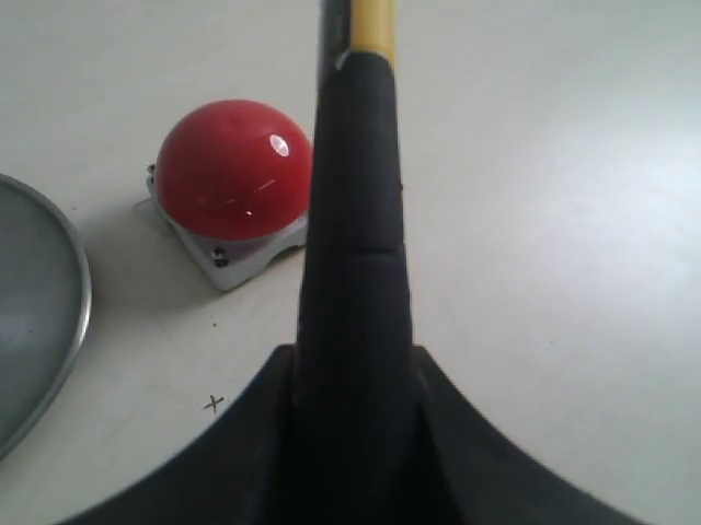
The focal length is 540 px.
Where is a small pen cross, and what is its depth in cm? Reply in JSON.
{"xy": [214, 405], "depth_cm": 27.9}
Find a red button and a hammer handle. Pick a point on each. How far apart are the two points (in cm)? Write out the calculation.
Red button: pixel (232, 167), depth ≈ 28.2 cm
Hammer handle: pixel (353, 240), depth ≈ 9.1 cm
Difference in the image plane ≈ 7.2 cm
Depth difference = 28.2 - 9.1 = 19.1 cm
Distance = √(difference in the image plane² + depth difference²) = √(7.2² + 19.1²) = 20.4 cm
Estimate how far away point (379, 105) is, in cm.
10.6
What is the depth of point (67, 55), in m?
0.409
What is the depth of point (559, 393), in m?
0.307
